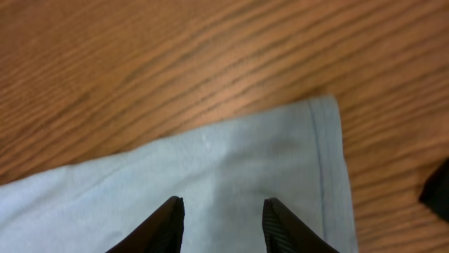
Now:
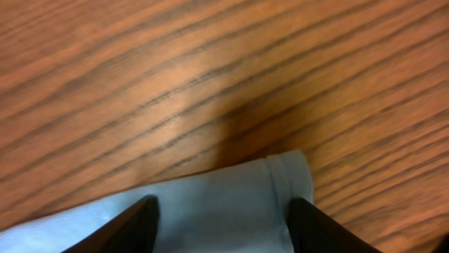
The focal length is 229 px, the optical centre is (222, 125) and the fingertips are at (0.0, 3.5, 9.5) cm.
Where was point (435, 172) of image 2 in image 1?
[437, 111]
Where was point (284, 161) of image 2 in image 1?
[321, 103]
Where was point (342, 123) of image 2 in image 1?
[363, 75]
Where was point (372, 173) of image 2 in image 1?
[386, 112]
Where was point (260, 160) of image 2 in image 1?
[305, 102]
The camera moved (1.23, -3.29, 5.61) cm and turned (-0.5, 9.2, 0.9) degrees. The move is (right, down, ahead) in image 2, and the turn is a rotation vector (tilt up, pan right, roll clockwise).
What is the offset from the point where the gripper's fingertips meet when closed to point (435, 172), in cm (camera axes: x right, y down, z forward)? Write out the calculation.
Match in image 1: (437, 111)
Lens distortion: small
Corrected for the turn = (437, 111) rotated by (0.5, -9.2, -0.9) degrees = (376, 108)
Shift in y = 108 − 172 = -64 px
Pixels from centre = 108 − 125 = -17 px
Depth = (focal length × move down − pixels from centre × move ahead) ÷ shift = (229 × (-3.29) − (-17) × 5.61) ÷ (-64) = (-753.41 − (-95.37)) ÷ (-64) = -658.04 ÷ (-64) = 10.3 cm
Right of the camera = (x − centre x) × depth ÷ focal length = (435 − 222) × 10.3 ÷ 229 = 9.6 cm
Down from the camera = (y − centre y) × depth ÷ focal length = (172 − 125) × 10.3 ÷ 229 = 2.1 cm
From the fingertips = (right, down, depth) − fingertips = (9.6, 2.1, 10.3) − (0.0, 3.5, 9.5) = (9.6, -1.4, 0.8) cm
Between the fingers? no
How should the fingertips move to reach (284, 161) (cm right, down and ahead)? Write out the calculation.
Match in image 1: (321, 103)
Lens distortion: small
Corrected for the turn = (321, 103) rotated by (0.5, -9.2, -0.9) degrees = (280, 101)
Shift in y = 101 − 161 = -60 px
Pixels from centre = 101 − 125 = -24 px
Depth = (focal length × move down − pixels from centre × move ahead) ÷ shift = (229 × (-3.29) − (-24) × 5.61) ÷ (-60) = (-753.41 − (-134.64)) ÷ (-60) = -618.77 ÷ (-60) = 10.3 cm
Right of the camera = (x − centre x) × depth ÷ focal length = (284 − 222) × 10.3 ÷ 229 = 2.8 cm
Down from the camera = (y − centre y) × depth ÷ focal length = (161 − 125) × 10.3 ÷ 229 = 1.6 cm
From the fingertips = (right, down, depth) − fingertips = (2.8, 1.6, 10.3) − (0.0, 3.5, 9.5) = (2.8, -1.9, 0.8) cm
Between the fingers? no
